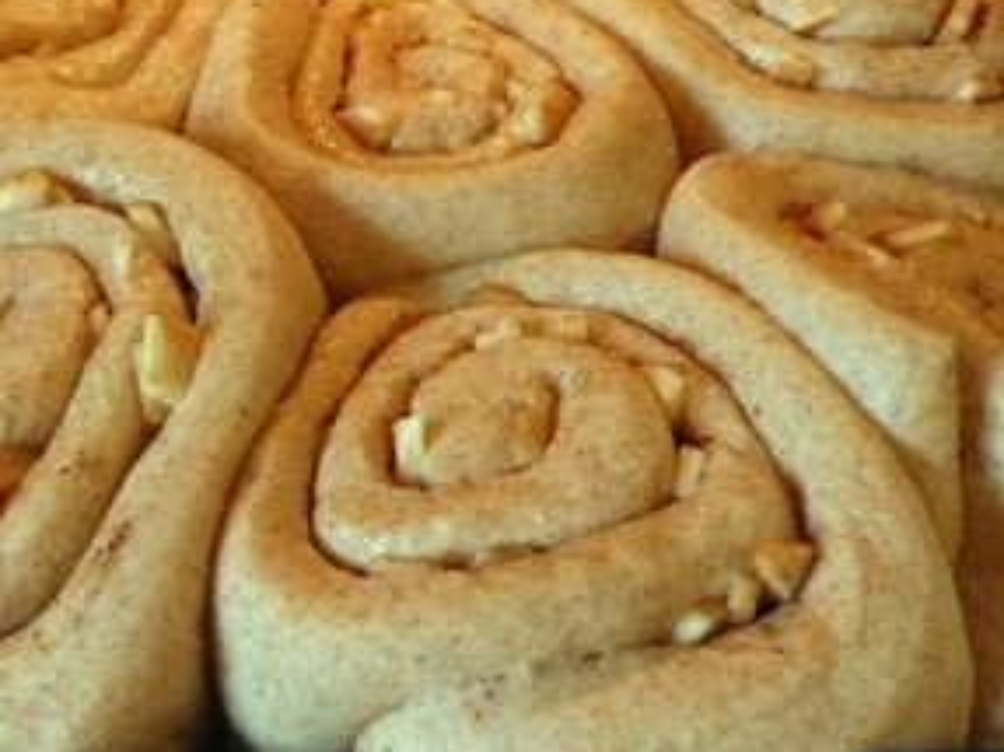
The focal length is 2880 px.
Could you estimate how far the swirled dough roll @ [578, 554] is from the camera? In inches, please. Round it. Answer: About 16 in.
